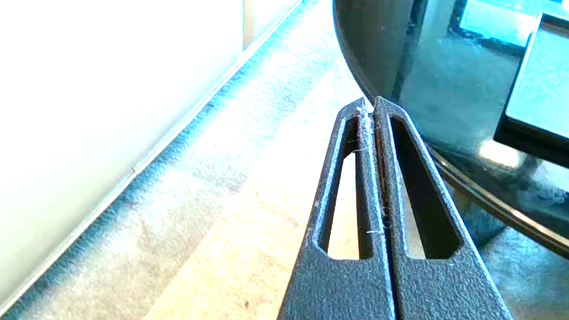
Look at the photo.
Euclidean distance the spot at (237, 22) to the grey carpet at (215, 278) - 524 mm.
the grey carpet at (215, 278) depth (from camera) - 887 mm.
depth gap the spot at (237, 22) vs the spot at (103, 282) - 134 mm.
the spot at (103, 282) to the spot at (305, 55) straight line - 756 mm.
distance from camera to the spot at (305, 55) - 1307 mm.
